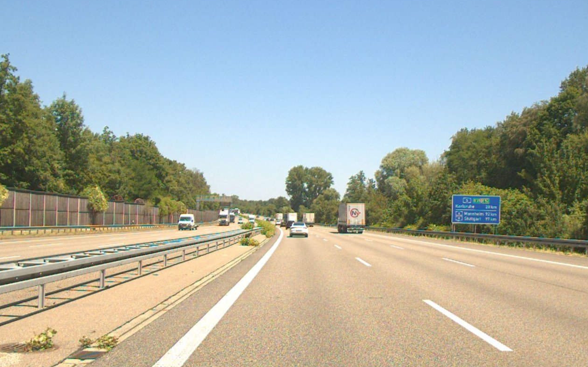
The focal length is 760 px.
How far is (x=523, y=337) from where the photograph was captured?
9.97 m

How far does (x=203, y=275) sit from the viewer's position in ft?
70.2

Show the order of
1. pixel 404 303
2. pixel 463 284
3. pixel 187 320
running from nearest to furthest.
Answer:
pixel 187 320 → pixel 404 303 → pixel 463 284

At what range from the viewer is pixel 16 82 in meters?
69.4

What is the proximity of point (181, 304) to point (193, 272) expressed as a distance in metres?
8.35

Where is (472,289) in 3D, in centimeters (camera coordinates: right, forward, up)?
(408, 1709, -231)

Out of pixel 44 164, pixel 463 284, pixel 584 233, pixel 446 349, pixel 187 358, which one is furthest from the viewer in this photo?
pixel 44 164

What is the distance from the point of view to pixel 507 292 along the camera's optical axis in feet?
53.2

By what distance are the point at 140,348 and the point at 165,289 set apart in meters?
7.88

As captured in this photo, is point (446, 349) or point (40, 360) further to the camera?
point (446, 349)

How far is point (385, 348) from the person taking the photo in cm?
909

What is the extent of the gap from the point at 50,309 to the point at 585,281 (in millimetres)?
13435

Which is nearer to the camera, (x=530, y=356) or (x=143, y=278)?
(x=530, y=356)

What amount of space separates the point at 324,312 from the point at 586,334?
435 cm

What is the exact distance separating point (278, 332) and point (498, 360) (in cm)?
327

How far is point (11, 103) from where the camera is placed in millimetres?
69799

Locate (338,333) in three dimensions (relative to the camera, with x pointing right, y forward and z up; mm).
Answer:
(616, 10386, -1981)

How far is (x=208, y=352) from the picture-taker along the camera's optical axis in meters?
8.85

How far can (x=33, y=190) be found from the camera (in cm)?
7738

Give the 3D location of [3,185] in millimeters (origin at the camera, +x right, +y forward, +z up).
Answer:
(-27006, 71356, -211)

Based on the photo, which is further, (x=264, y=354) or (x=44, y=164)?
(x=44, y=164)

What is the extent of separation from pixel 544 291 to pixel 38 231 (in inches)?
2260

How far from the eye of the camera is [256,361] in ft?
26.8
